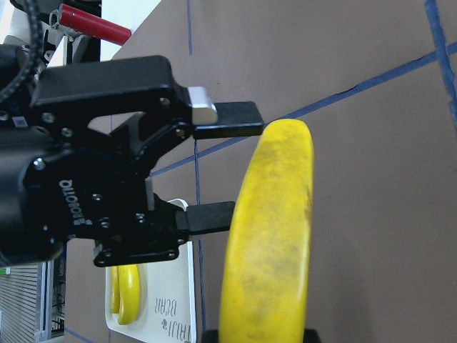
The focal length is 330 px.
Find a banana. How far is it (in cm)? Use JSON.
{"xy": [267, 257], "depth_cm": 12.7}
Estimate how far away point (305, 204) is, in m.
0.140
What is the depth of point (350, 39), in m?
0.379
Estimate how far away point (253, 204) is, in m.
0.141
